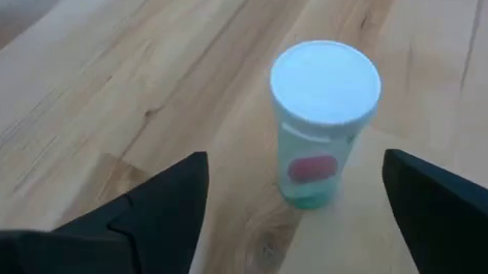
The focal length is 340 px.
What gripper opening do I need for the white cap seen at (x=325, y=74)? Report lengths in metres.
roughly 0.026 m
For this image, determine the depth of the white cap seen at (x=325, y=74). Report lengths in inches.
The depth is 3.3 in.
